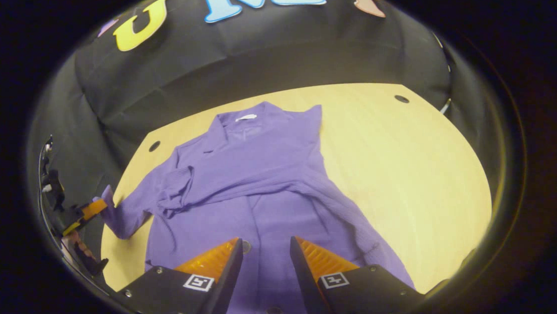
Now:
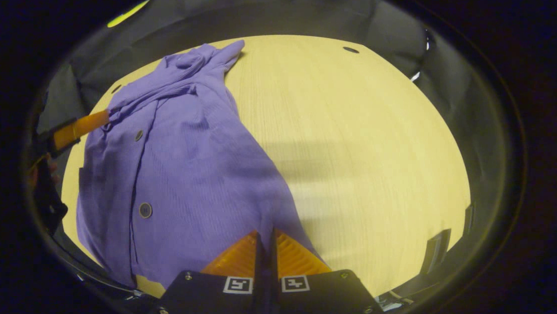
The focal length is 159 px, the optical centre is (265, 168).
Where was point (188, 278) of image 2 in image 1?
on the gripper
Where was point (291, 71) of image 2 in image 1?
[383, 151]
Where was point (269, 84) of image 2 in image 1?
[375, 174]
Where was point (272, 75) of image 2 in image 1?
[371, 159]
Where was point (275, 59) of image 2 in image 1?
[358, 131]
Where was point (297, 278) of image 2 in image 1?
on the gripper
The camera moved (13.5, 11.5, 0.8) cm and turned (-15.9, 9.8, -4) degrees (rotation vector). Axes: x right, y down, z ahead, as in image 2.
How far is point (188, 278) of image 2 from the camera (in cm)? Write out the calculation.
Same point in image 1: it moves with the camera, so can't triangulate
Estimated depth: about 6.1 cm
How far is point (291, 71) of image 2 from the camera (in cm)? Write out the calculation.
Same point in image 1: (383, 151)
Lens distortion: too large to triangulate
Estimated depth: about 24.8 cm
